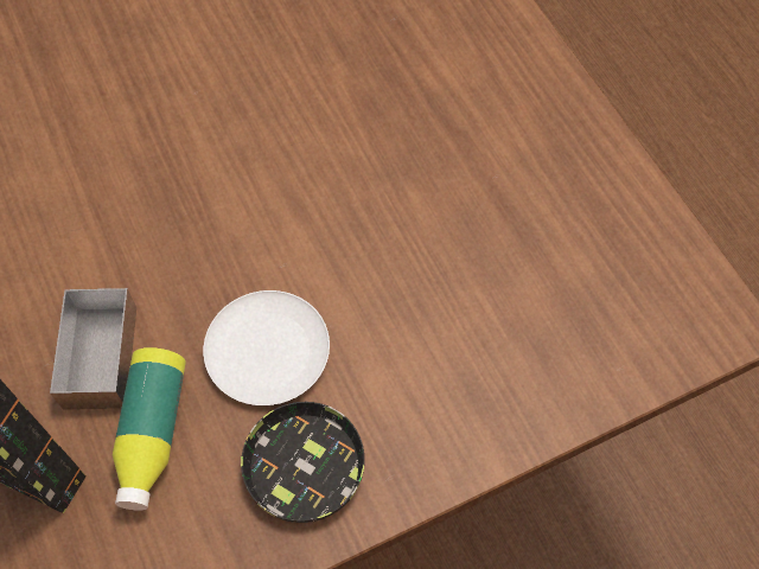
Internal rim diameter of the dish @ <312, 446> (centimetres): 11.7
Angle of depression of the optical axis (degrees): 62
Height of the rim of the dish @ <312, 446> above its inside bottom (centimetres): 2.2
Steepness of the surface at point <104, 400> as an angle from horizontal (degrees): 90
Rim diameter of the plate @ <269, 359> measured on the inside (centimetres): 12.8
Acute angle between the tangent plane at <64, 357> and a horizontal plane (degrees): 89
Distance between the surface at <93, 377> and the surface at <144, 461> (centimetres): 13.6
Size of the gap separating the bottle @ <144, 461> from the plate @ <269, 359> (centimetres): 1.9
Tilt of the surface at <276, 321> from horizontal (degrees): 0
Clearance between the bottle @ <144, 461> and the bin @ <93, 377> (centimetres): 0.4
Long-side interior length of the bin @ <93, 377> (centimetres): 11.1
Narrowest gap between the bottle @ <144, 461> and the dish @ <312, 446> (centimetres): 7.0
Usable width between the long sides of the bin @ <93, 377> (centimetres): 6.1
